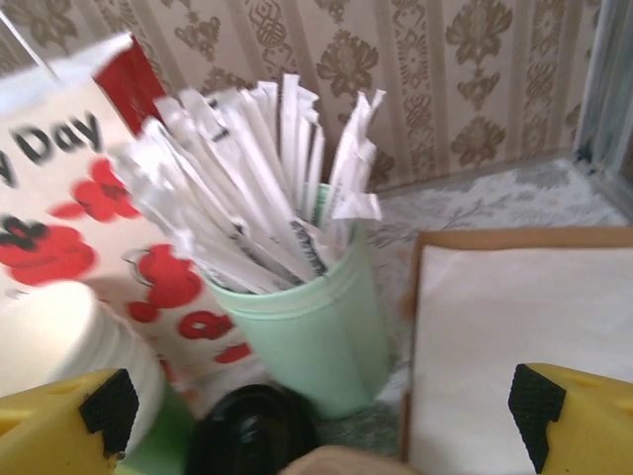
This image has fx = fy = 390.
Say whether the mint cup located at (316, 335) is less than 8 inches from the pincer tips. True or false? true
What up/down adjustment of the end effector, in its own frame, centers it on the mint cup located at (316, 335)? down 3.2 inches
